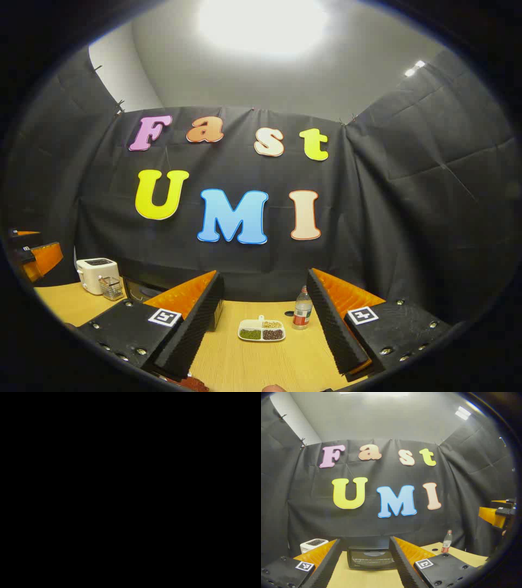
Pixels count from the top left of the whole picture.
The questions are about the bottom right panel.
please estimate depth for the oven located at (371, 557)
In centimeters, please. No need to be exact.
That's 46 cm.

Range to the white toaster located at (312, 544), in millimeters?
453 mm or so.

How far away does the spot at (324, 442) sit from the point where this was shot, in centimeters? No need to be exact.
111 cm or so.

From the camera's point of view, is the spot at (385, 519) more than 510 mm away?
Yes.

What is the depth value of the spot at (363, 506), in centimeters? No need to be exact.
I'd say 90 cm.

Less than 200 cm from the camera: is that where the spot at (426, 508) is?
Yes.

